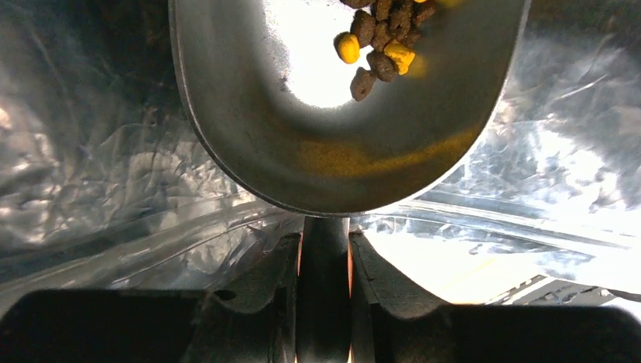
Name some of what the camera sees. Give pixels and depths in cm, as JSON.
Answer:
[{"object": "kibble", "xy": [381, 41], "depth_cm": 13.2}, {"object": "scoop", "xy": [303, 142], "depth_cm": 13.4}]

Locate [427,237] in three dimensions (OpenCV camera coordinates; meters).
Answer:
(0.074, 0.038, 0.228)

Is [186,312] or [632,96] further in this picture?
[632,96]

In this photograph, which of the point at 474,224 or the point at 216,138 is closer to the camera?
the point at 216,138

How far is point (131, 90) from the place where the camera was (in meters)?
0.14

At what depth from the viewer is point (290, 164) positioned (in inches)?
5.01

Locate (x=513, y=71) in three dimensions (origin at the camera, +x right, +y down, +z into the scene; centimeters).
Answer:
(9.1, -5.2, 15.4)

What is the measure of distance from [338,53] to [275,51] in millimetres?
25

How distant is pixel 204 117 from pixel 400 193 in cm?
6.9

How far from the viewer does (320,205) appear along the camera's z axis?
0.12 metres

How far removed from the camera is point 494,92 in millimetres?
107

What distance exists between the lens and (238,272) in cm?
8.5

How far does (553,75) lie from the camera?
158mm

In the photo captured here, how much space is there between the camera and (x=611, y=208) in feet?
0.77

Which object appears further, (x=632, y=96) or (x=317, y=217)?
(x=632, y=96)

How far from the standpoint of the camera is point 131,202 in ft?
0.57

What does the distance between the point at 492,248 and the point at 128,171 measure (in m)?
0.25
